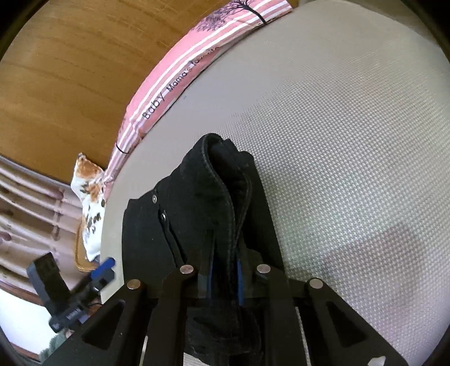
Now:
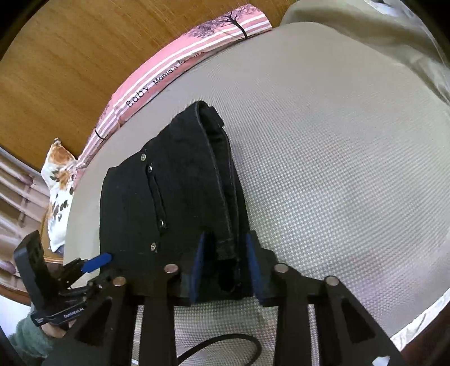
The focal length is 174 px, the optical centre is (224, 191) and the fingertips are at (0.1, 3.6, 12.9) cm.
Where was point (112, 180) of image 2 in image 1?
[129, 216]
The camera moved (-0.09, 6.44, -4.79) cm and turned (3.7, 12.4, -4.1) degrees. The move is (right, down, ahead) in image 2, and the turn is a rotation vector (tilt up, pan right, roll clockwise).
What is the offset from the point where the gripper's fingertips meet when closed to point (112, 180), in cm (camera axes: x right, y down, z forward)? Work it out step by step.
Same point in image 1: (129, 216)
Lens distortion: too large to triangulate
Depth ≈ 24.3 cm
Right of the camera ≈ -18.5 cm
Down from the camera ≈ -1.9 cm
From the fingertips = (right, down, depth) − fingertips = (-18.5, -1.9, 24.3) − (0.1, 3.6, 12.9) = (-18.6, -5.5, 11.4) cm
Is that point where the fingertips would close? no
